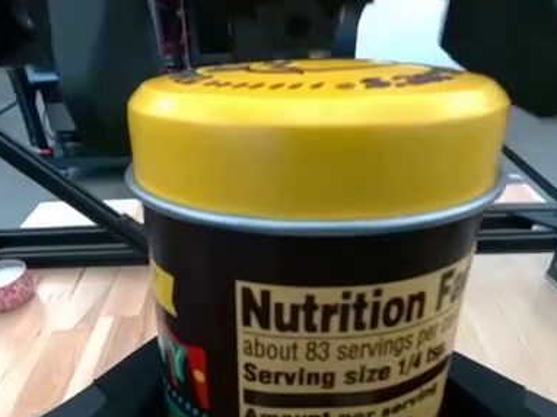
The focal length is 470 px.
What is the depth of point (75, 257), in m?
0.595
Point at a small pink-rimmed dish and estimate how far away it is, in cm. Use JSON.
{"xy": [2, 282], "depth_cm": 52.2}
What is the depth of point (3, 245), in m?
0.626
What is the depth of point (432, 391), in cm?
6.8
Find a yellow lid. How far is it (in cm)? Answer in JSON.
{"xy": [299, 139], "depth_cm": 4.2}
